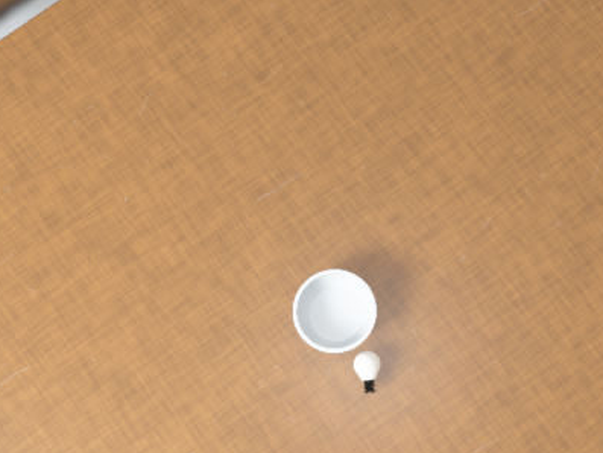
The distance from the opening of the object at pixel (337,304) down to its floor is 1.2 in.
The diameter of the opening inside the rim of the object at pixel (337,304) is 3.3 in.
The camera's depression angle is 77 deg.
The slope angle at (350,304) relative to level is 1 deg.
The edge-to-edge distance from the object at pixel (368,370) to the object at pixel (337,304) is 0.4 in.
